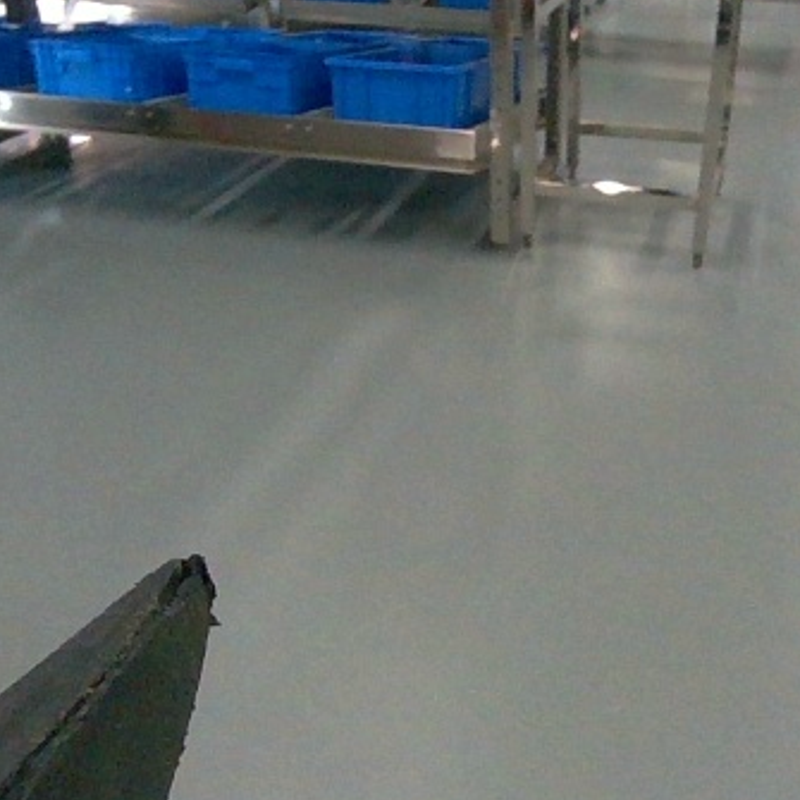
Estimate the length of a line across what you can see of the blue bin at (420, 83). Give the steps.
Physical size: about 39.2 cm
Edge pixels: (333, 83), (490, 83)
Size in the image = 490 - 333 = 157 px
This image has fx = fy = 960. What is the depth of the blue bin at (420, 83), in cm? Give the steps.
Depth = focal length * physical size / size in the image = 960 * 39.2 / 157 = 239.7 cm
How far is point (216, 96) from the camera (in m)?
2.507
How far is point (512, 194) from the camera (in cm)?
251.7
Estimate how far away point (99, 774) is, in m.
0.077
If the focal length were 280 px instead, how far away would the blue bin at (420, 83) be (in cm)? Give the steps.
Depth = focal length * physical size / size in the image = 280 * 39.2 / 157 = 69.9 cm
